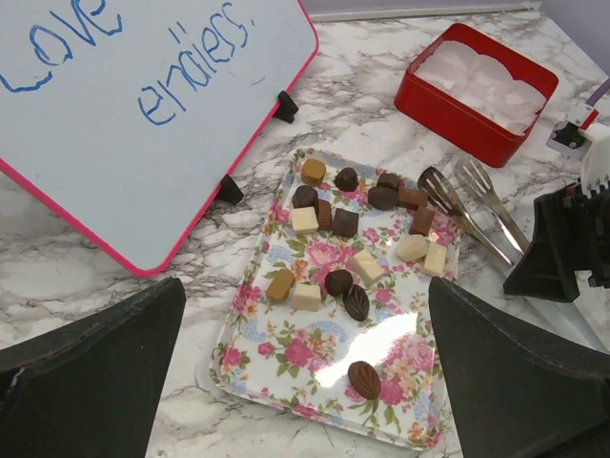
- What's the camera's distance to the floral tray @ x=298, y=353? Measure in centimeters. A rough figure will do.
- roughly 38 centimeters
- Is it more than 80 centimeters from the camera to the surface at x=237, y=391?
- no
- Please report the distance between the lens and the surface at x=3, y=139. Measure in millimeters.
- roughly 300 millimeters
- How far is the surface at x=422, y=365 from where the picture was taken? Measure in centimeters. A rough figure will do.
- roughly 39 centimeters
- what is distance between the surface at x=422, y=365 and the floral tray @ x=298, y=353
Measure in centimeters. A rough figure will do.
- roughly 12 centimeters
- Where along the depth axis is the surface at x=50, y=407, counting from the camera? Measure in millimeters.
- roughly 78 millimeters
